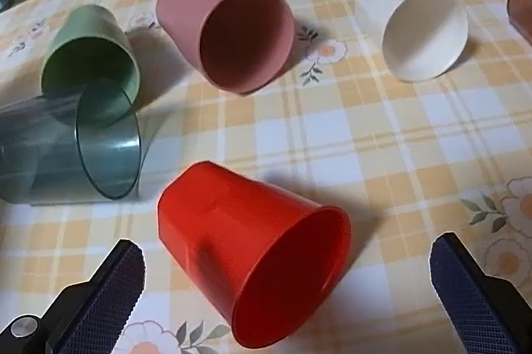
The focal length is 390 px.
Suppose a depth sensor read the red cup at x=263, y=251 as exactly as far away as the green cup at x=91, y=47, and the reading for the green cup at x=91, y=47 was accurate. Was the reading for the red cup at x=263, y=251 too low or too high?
too high
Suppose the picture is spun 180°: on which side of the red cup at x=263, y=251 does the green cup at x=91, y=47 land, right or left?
right
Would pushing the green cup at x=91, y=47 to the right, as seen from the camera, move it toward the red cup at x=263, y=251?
yes
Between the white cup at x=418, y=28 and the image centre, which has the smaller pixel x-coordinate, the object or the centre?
the centre
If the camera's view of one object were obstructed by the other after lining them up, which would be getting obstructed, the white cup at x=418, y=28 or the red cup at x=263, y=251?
the white cup
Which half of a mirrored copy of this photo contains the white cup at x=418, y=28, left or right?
left
